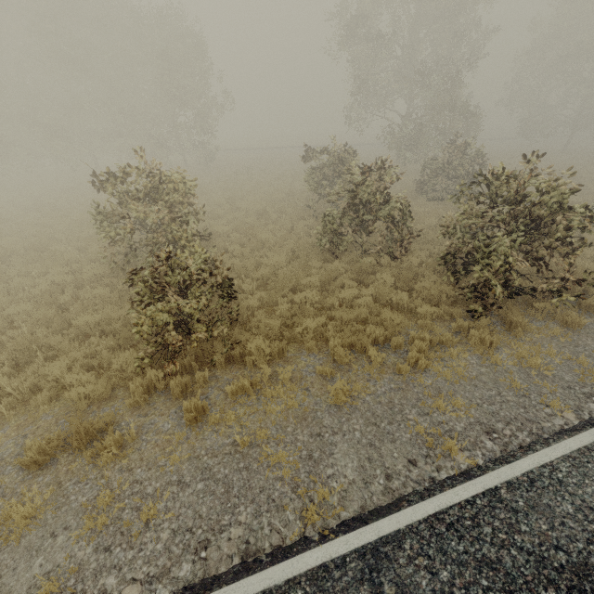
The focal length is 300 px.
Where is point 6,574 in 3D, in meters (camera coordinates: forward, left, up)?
(3.57, 3.48, -3.33)

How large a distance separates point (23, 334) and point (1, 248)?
6.90m

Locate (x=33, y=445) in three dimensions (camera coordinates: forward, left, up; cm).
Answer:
(456, 404, -229)

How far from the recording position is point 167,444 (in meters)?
4.95

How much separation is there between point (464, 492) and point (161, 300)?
6161mm

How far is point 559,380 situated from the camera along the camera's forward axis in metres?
5.93

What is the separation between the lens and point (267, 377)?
5.98m

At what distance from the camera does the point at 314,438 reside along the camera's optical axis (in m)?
4.98

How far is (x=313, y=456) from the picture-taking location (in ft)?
15.5

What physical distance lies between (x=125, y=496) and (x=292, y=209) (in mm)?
13884

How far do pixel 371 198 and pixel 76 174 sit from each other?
95.7 feet

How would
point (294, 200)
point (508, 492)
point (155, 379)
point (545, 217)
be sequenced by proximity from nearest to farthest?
point (508, 492), point (155, 379), point (545, 217), point (294, 200)

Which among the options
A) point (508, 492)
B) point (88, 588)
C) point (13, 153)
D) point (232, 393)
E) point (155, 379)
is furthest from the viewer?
point (13, 153)

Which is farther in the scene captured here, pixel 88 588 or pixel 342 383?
pixel 342 383

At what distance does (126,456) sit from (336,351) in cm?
415

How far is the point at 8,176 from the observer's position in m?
26.1

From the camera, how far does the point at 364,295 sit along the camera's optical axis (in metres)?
8.88

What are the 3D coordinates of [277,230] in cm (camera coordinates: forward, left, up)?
(1332, 89, 298)

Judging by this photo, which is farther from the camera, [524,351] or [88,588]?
[524,351]

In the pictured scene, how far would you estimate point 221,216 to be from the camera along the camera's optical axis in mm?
15602

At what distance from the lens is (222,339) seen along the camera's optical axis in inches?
295
